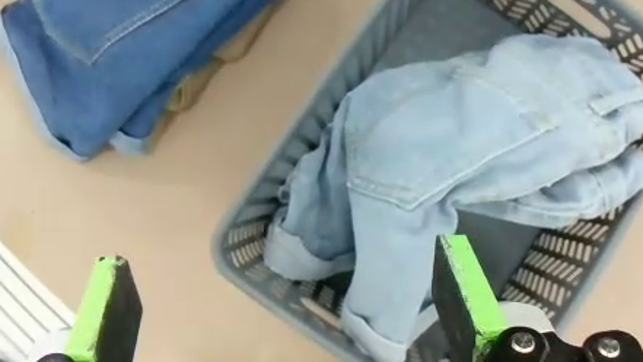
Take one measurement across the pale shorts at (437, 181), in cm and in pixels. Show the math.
Real size ≈ 28.6 cm
Endpoints: (299, 281), (615, 55)
Apparent size = √((615 − 299)² + (281 − 55)²) = 388 px
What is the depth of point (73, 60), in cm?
37.6
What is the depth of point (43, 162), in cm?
42.9
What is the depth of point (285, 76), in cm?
44.8
